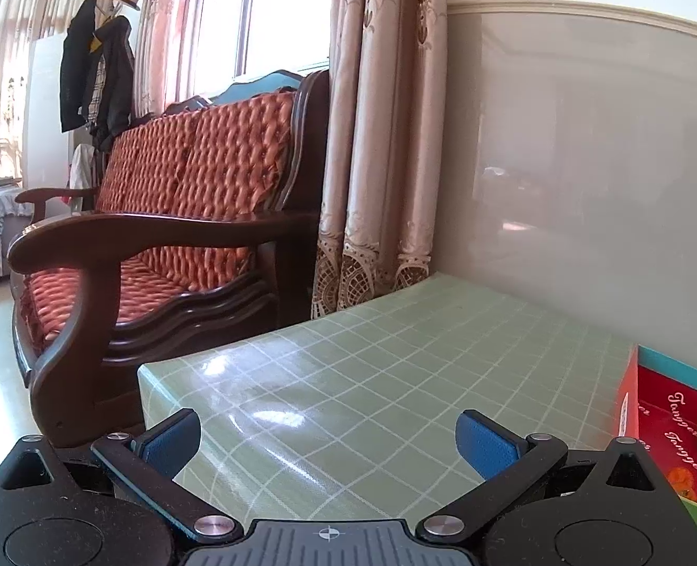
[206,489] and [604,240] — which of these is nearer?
[206,489]

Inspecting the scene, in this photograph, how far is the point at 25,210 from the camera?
1558mm

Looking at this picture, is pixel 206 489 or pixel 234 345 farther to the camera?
pixel 234 345

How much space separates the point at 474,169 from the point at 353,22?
34.4 centimetres

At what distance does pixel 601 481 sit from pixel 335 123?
664 millimetres

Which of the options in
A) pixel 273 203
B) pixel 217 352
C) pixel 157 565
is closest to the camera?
pixel 157 565

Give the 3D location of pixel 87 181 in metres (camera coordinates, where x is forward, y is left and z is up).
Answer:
(1.752, 1.415, 0.594)

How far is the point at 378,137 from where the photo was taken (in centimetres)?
62.4

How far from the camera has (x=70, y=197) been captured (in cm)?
169.2

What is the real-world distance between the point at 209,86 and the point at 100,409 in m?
1.400

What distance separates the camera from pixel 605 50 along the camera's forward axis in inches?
17.82

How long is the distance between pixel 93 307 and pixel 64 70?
1.941m

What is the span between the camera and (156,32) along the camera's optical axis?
138.6 centimetres

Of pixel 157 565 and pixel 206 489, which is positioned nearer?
pixel 157 565

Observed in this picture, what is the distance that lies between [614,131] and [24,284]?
1.334 meters

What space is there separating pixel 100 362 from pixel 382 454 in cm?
49.0

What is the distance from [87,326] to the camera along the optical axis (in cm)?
49.0

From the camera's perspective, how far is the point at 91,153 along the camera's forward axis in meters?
1.716

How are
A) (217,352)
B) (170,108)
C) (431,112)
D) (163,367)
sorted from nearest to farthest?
(163,367), (217,352), (431,112), (170,108)

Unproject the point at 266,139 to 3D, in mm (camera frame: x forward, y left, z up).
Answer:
(796, 173, 313)

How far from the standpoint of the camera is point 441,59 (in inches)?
23.41

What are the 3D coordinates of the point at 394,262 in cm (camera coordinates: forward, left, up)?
(71.9, -8.5, 3.9)

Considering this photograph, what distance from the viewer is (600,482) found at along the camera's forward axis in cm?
6.4
